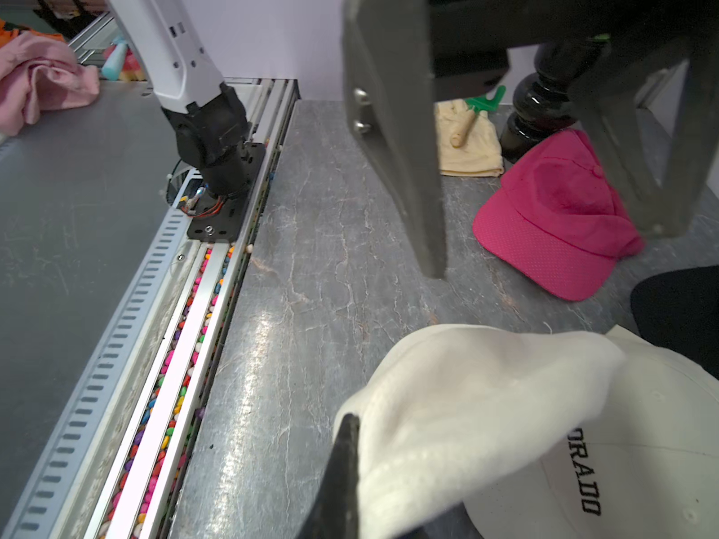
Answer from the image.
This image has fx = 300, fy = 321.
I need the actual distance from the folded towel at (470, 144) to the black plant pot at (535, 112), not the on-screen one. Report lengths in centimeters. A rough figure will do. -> 11 centimeters or so.
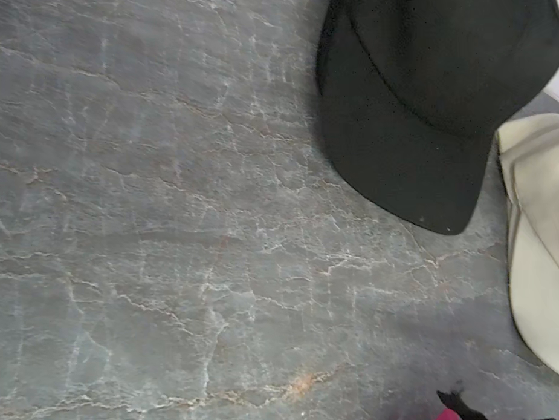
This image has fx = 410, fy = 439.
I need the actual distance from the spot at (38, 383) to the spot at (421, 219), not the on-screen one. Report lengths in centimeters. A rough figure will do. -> 26 centimeters or so.
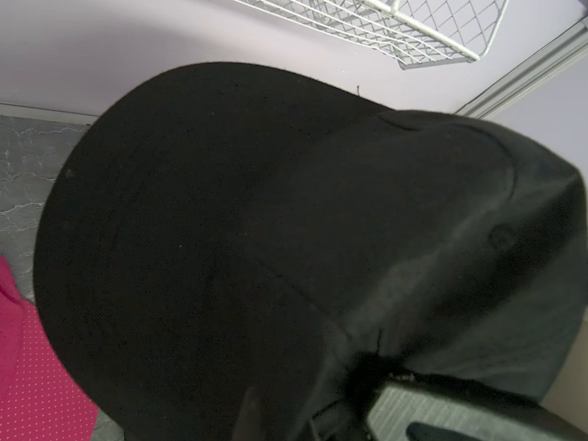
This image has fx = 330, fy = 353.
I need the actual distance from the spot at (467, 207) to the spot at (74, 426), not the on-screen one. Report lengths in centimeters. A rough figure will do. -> 33 centimeters or so.
